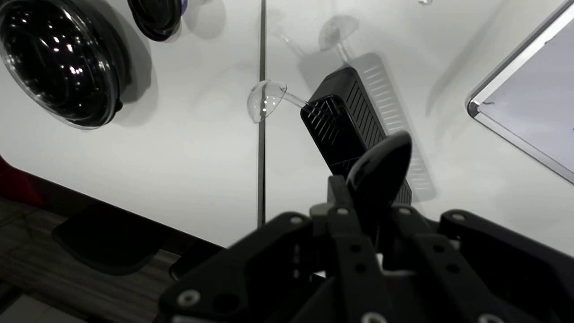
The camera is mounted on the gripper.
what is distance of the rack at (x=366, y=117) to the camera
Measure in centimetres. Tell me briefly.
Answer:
Close to 45 centimeters.
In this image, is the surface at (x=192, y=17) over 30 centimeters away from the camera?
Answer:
Yes.
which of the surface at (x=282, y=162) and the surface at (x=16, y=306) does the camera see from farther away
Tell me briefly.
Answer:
the surface at (x=16, y=306)
